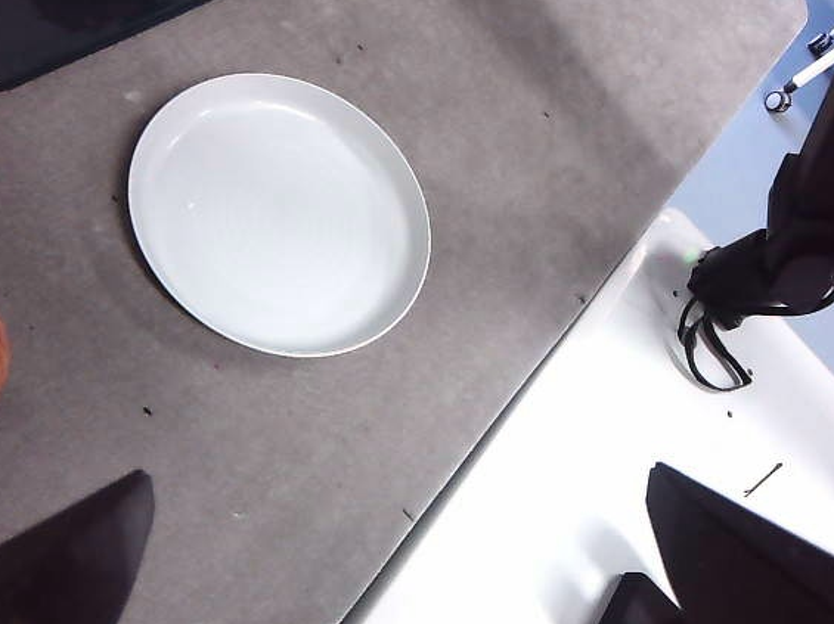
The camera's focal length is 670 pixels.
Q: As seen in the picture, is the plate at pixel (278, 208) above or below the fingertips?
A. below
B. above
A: B
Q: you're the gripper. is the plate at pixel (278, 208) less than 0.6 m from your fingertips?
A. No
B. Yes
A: B
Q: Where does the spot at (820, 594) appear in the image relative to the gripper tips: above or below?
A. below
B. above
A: A
